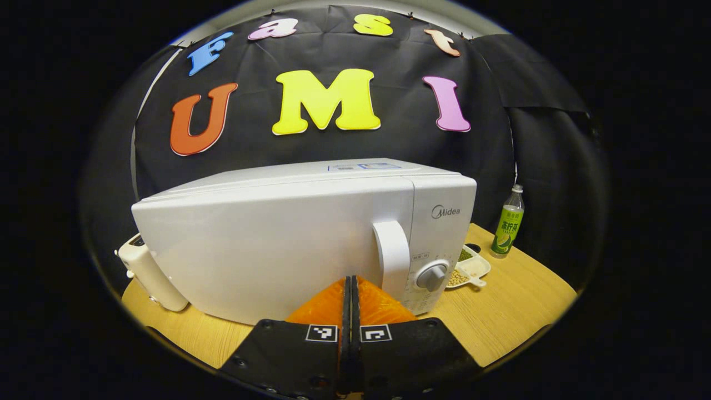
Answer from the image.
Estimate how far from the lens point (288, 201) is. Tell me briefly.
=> The distance between the lens and point (288, 201) is 4.5 inches.
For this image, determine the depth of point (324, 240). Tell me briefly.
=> From the lens, point (324, 240) is about 5.0 inches away.
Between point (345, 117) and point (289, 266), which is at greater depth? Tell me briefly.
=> When point (345, 117) and point (289, 266) are compared by camera distance, the farther is point (345, 117).
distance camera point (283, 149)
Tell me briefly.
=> From the lens, point (283, 149) is about 19.2 inches away.
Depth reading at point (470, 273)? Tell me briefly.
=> Point (470, 273) has a depth from the camera of 11.2 inches.
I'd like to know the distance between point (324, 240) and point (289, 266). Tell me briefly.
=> A string stretched from point (324, 240) to point (289, 266) would measure 1.6 inches.
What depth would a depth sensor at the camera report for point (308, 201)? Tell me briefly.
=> The distance between the lens and point (308, 201) is 4.6 inches.
